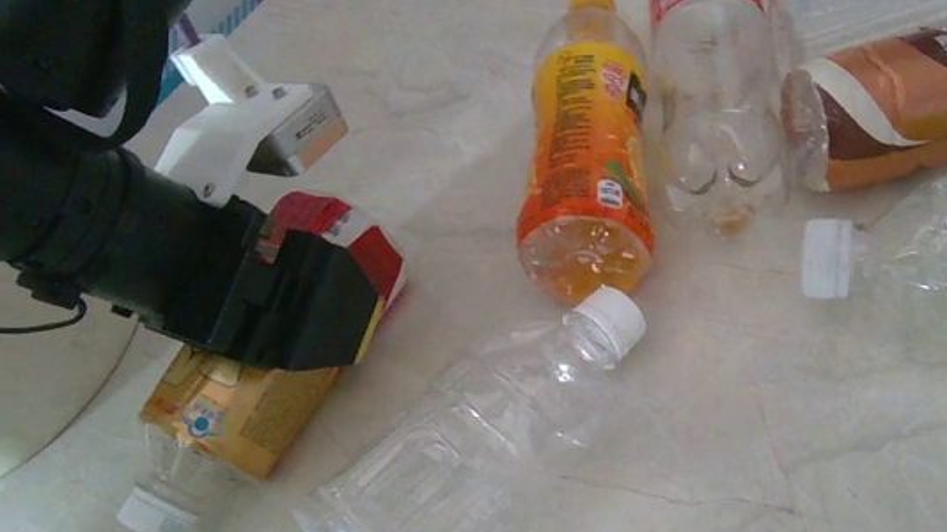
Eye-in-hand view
Q1. If a person looks straight into the lens, is the orange bottle near [587, 234] on their left side relative to the white cap near [827, 243]?
[A] no
[B] yes
A1. [A]

Q2. Which direction, left or right from the camera's perspective, does the white cap near [827, 243] travel if someone pushes it directly away from the orange bottle near [587, 234]?
[A] right
[B] left
A2. [A]

